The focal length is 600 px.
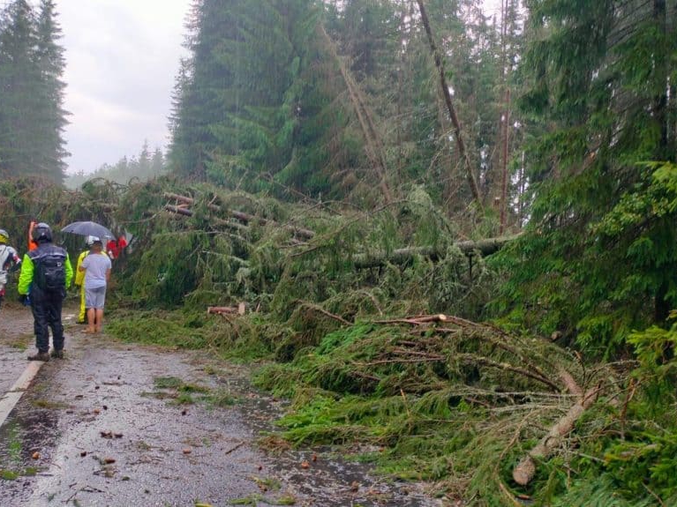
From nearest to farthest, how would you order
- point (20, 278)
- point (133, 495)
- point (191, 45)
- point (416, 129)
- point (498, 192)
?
1. point (133, 495)
2. point (20, 278)
3. point (498, 192)
4. point (416, 129)
5. point (191, 45)

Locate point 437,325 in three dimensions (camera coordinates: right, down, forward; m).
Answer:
(1.07, 0.78, 6.52)

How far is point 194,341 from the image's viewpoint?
1001cm

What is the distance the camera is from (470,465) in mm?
4419

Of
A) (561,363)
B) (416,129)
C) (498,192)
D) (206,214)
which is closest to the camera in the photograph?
(561,363)

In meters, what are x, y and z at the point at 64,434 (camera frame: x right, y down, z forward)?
(-2.31, 1.53, 4.96)

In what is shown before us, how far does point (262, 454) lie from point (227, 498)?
3.18 ft

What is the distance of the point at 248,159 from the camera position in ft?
77.8

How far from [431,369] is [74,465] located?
3500 mm

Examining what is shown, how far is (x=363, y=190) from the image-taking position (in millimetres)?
19153

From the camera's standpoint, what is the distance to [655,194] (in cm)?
639

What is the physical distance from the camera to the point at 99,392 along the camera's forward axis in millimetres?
6475

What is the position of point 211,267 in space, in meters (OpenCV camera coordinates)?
(-2.68, 0.30, 12.51)

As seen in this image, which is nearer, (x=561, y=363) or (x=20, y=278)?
(x=561, y=363)

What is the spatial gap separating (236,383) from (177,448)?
260cm

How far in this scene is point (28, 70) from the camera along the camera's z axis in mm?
46106

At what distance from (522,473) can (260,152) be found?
20603 mm

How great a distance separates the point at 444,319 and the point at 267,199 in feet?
27.4

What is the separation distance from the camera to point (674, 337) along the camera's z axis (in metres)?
3.38

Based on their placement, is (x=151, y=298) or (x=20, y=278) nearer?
(x=20, y=278)

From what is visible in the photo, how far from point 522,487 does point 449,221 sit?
685cm

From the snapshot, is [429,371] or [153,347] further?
[153,347]

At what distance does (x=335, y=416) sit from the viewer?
18.7 ft
